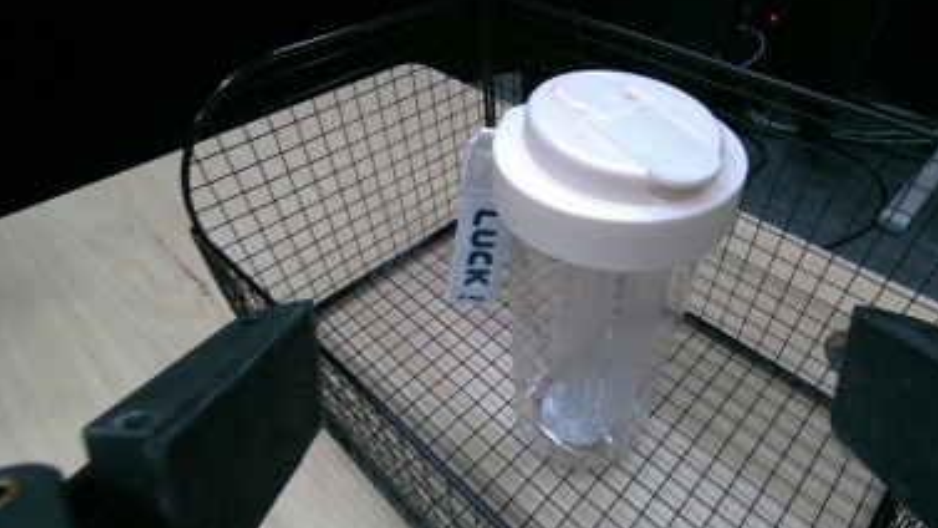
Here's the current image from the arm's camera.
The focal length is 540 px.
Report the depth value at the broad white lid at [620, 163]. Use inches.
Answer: The camera is 6.1 inches from the broad white lid at [620, 163].
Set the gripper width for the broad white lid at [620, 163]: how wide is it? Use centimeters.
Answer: My estimate is 7.8 centimeters.
